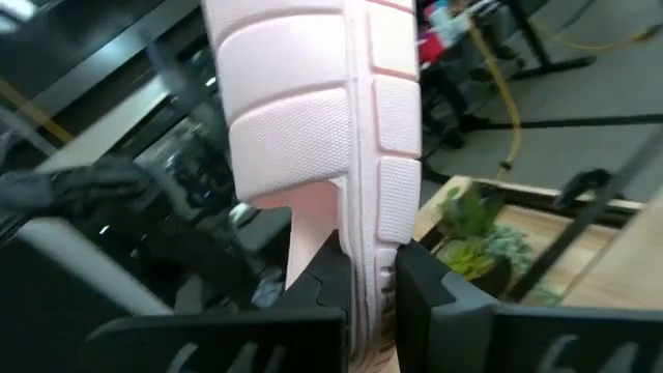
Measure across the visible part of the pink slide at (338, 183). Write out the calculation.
Real size ≈ 5.2 cm
Endpoints: (238, 188), (420, 179)
Size in the image = √((420 − 238)² + (188 − 179)²) = 182 px
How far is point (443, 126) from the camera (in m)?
3.045
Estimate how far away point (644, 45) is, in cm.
230.2
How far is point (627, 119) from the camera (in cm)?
187.1
